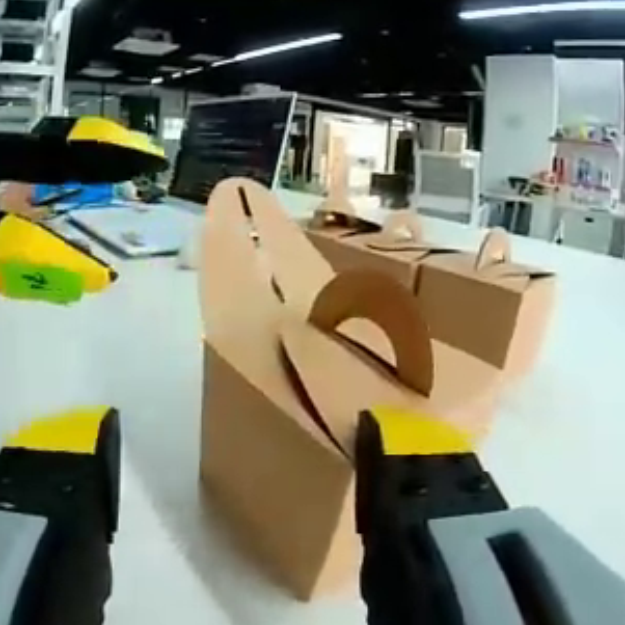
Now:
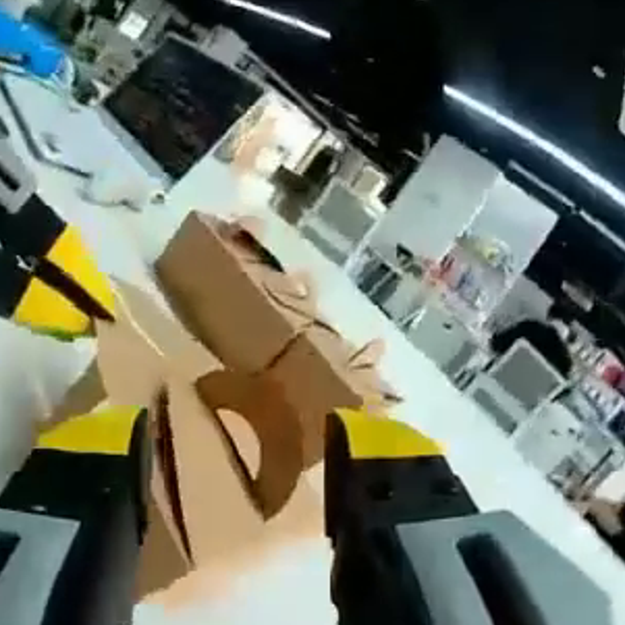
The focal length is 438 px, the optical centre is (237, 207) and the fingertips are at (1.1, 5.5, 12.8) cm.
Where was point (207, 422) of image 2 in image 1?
[329, 341]
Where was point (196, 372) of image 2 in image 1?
[307, 310]
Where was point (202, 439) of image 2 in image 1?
[327, 355]
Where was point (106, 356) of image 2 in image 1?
[217, 335]
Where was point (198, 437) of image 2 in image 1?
[321, 356]
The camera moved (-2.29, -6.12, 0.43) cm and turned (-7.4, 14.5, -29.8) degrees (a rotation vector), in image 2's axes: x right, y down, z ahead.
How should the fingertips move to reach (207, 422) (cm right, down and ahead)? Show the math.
In image 1: (329, 341)
Lens distortion: too large to triangulate
Depth: about 17.3 cm
Right of the camera: about -1.3 cm
Down from the camera: about 9.3 cm
From the fingertips = (right, down, depth) - fingertips = (-1.3, 9.3, 17.3) - (1.1, 5.5, 12.8) = (-2.4, 3.8, 4.5) cm
Between the fingers? no
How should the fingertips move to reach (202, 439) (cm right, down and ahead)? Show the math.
In image 1: (327, 355)
Lens distortion: too large to triangulate
Depth: about 16.1 cm
Right of the camera: about -1.4 cm
Down from the camera: about 9.5 cm
From the fingertips = (right, down, depth) - fingertips = (-1.4, 9.5, 16.1) - (1.1, 5.5, 12.8) = (-2.5, 4.0, 3.3) cm
Between the fingers? no
